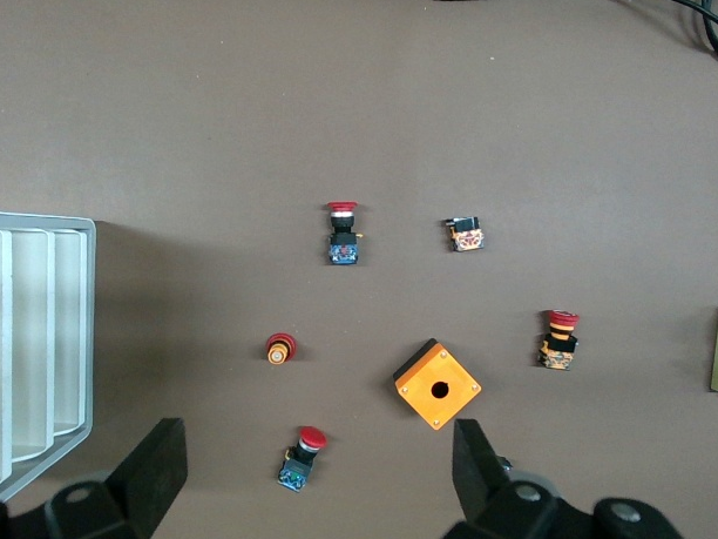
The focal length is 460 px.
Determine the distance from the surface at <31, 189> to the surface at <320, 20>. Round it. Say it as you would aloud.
forty-three centimetres

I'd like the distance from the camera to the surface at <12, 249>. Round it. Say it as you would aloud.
forty-six centimetres

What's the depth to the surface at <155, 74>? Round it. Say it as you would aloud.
fifty-seven centimetres

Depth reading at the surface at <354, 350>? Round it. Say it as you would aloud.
sixty-one centimetres

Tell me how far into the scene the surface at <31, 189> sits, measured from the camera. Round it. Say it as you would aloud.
fifty-seven centimetres

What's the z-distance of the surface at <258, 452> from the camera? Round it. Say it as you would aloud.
sixty-one centimetres

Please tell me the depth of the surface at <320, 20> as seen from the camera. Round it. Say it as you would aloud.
fifty-eight centimetres

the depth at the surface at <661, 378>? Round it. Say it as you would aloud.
sixty-three centimetres

